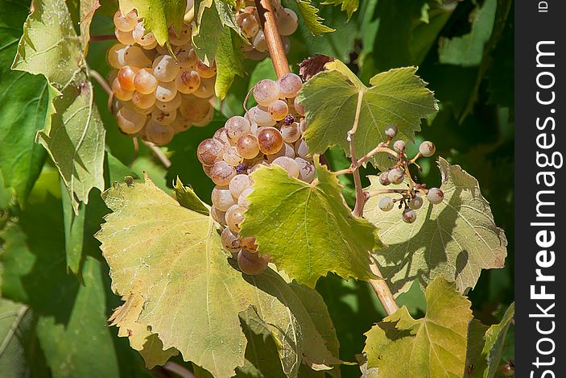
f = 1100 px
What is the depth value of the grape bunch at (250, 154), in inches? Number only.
24.8
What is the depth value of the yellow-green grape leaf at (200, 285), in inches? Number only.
25.0
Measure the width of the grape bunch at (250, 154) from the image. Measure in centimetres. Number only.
6.7
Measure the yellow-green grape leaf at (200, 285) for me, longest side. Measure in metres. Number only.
0.163
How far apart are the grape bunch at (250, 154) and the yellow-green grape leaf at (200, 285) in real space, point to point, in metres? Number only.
0.081
